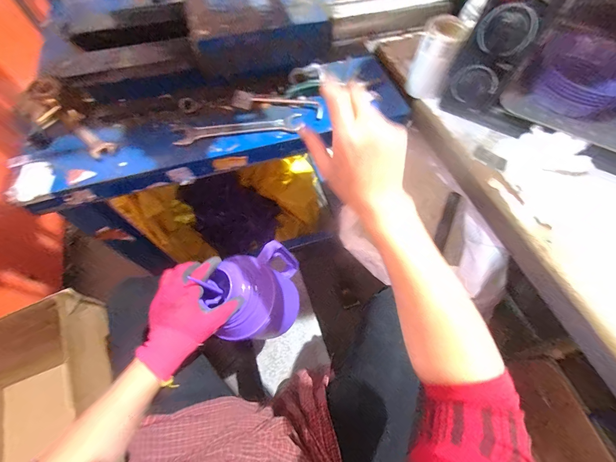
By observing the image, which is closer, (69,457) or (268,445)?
(69,457)

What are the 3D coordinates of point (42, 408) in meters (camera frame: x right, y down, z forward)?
(-0.748, 0.501, 0.776)

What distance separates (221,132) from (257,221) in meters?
0.627

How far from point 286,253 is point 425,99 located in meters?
0.391

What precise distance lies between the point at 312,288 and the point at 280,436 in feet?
2.049

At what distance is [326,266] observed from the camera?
3.513 feet

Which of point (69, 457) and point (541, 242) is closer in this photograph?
point (69, 457)

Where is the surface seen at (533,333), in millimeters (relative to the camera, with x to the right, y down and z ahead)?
(678, 307, 828)

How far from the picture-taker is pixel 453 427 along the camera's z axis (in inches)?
9.21

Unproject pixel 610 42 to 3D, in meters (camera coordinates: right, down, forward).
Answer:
(0.465, -0.290, 0.423)

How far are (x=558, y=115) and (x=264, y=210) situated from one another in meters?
0.848

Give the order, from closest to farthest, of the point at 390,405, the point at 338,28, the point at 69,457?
the point at 69,457 → the point at 390,405 → the point at 338,28

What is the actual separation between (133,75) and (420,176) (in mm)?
649

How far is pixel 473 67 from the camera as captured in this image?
41.9cm

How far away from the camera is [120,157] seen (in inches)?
17.25

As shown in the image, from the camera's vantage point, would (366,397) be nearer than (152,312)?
No

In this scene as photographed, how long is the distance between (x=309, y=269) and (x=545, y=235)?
77.5 cm

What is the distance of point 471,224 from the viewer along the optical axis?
0.600 m

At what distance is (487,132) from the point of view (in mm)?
480

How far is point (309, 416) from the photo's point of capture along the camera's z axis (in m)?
0.490

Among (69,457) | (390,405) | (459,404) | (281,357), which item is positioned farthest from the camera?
(281,357)

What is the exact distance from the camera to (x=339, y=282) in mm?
1048

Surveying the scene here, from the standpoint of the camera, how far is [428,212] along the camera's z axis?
732mm
